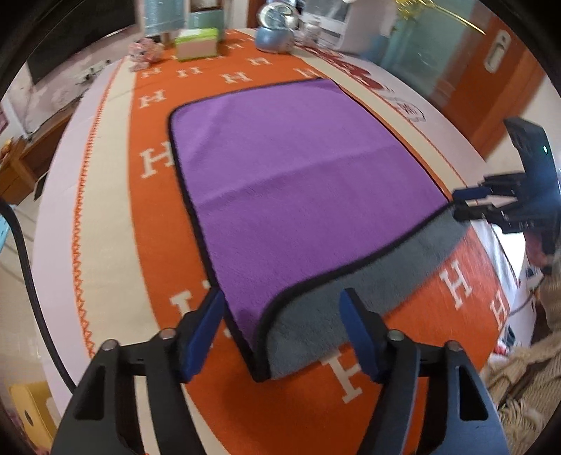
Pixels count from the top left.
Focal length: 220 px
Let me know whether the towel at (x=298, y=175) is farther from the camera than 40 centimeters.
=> nope
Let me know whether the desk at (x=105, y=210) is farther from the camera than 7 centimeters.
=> yep
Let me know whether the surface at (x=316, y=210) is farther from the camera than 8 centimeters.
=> yep
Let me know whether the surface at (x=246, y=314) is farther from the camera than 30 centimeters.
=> nope
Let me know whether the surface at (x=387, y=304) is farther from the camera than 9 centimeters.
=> yep
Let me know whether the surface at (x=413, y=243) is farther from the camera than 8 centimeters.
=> yep
